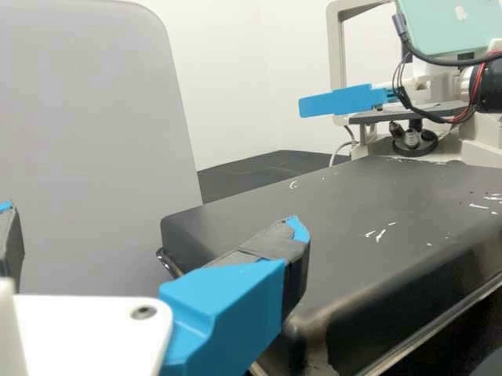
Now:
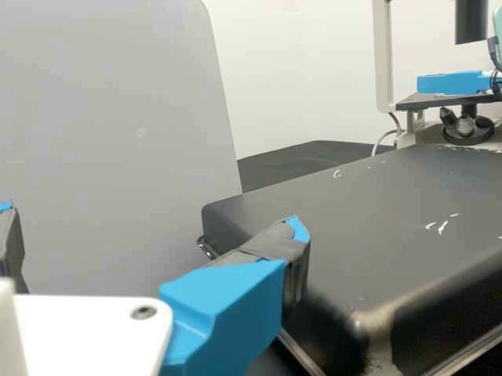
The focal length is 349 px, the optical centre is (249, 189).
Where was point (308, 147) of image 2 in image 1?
[273, 157]
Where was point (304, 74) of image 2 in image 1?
[268, 86]
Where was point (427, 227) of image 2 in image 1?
[366, 235]
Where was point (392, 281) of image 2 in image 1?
[331, 287]
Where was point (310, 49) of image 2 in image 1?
[273, 62]
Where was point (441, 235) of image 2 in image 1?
[378, 242]
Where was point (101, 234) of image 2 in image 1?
[55, 248]
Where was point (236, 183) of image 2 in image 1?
[196, 195]
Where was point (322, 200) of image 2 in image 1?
[277, 211]
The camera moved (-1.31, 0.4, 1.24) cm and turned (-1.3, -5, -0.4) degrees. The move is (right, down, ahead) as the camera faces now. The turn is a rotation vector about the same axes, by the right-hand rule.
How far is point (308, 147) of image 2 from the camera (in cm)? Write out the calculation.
In image 1: (273, 157)
Lens distortion: small
Corrected for the turn = (273, 157) rotated by (1.3, 5, 0.4) degrees = (304, 149)
Disparity in x = 304 − 308 = -4 px, too small to triangulate
Depth by eye ≈ 131.9 cm
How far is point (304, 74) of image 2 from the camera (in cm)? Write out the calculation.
In image 1: (268, 86)
Lens distortion: small
Corrected for the turn = (268, 86) rotated by (1.3, 5, 0.4) degrees = (300, 77)
Disparity in x = 300 − 304 = -4 px, too small to triangulate
Depth by eye ≈ 140.0 cm
